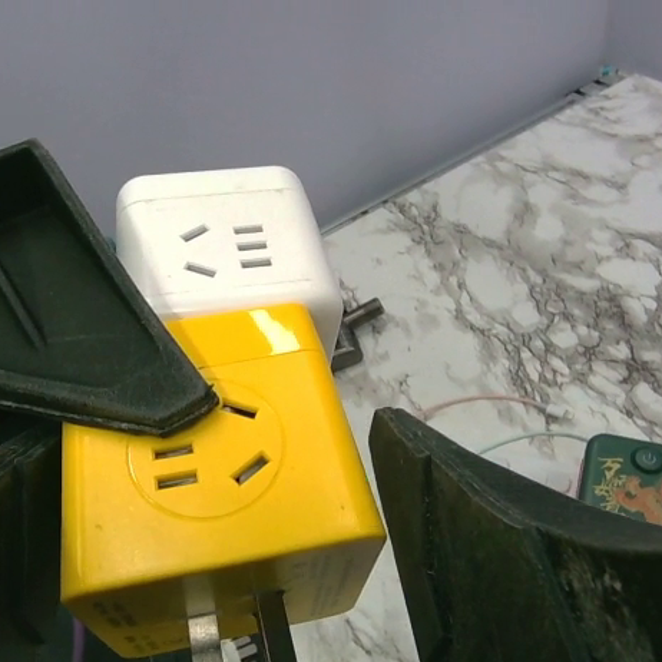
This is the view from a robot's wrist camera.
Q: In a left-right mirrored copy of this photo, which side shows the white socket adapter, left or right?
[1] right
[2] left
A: [1] right
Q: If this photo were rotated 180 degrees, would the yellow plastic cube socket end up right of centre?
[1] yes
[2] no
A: [1] yes
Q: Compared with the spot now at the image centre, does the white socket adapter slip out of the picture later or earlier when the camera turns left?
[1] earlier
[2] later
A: [2] later
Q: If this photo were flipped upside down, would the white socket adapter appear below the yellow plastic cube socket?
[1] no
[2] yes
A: [2] yes
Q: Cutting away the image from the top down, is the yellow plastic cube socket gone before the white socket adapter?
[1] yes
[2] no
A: [2] no
